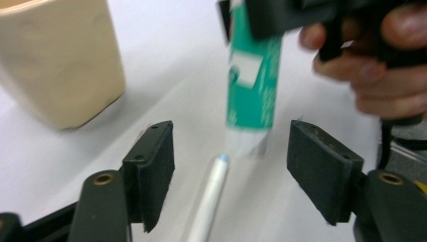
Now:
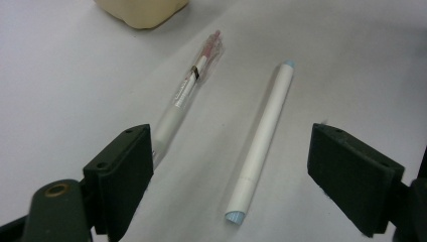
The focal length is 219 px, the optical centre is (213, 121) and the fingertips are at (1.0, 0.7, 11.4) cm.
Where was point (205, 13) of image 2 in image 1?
[141, 102]
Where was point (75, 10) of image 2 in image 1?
out of view
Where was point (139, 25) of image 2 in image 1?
[63, 124]
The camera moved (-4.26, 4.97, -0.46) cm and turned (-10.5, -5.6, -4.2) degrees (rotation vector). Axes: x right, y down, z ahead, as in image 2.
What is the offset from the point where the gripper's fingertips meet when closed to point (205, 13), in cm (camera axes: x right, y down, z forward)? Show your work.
In image 1: (141, 102)
Lens distortion: small
With the camera's turn undone = (141, 102) rotated by (10.5, 5.6, 4.2) degrees = (165, 57)
Shift in y = 57 − 13 = 44 px
Pixels from centre = 57 − 121 = -64 px
Depth = (focal length × move down − pixels from centre × move ahead) ÷ shift = (219 × 4.97 − (-64) × (-0.46)) ÷ 44 = (1088.43 − 29.44) ÷ 44 = 1058.99 ÷ 44 = 24.1 cm
Right of the camera = (x − centre x) × depth ÷ focal length = (205 − 213) × 24.1 ÷ 219 = -0.9 cm
Down from the camera = (y − centre y) × depth ÷ focal length = (13 − 121) × 24.1 ÷ 219 = -11.9 cm
Offset = (right, down, depth) − fingertips = (-0.9, -11.9, 24.1) − (1.0, 0.7, 11.4) = (-1.9, -12.6, 12.7) cm
Would the fingertips close on that exact spot? no
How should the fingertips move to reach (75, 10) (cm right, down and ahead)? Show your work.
In image 1: out of view, so can't triangulate
Estimated depth ≈ 22.5 cm
Right of the camera ≈ -14.4 cm
Down from the camera ≈ -11.5 cm
Offset = (right, down, depth) − fingertips = (-14.4, -11.5, 22.5) − (1.0, 0.7, 11.4) = (-15.4, -12.2, 11.1) cm
Would the fingertips close on that exact spot? no
